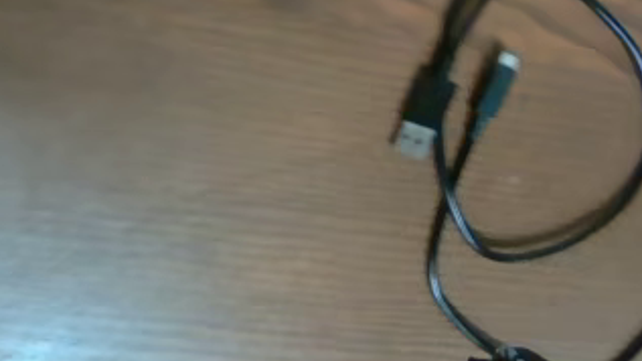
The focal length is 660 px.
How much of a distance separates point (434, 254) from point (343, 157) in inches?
2.39

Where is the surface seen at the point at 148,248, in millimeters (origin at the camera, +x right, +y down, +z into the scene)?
(-64, 25, 238)

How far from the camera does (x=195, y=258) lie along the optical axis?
24.7 cm

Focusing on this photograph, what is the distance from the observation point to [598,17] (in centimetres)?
31.2

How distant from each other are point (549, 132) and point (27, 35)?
0.224 meters

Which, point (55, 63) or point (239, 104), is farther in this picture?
point (239, 104)

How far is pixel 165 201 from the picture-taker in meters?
0.238

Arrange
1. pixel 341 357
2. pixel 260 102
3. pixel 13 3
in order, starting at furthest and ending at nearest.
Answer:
1. pixel 341 357
2. pixel 260 102
3. pixel 13 3

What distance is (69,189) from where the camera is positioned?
0.222 meters

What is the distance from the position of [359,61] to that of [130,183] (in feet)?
0.332

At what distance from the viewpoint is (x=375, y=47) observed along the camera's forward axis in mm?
266

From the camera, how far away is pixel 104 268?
0.761 ft

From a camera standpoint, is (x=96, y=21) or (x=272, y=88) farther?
(x=272, y=88)

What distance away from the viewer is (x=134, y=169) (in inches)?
9.10

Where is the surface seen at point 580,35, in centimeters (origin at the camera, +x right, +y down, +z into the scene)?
(11.2, -6.4, 30.9)

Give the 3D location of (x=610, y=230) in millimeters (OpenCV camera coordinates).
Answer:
(133, 23, 334)

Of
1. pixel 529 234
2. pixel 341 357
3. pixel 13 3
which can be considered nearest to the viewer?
pixel 13 3

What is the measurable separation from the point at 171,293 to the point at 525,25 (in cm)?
18.6

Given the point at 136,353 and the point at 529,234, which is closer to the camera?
the point at 136,353

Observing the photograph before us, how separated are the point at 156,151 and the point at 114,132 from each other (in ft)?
0.056

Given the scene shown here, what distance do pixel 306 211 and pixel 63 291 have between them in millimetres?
97

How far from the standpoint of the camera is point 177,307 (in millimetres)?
247

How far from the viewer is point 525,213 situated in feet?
1.021
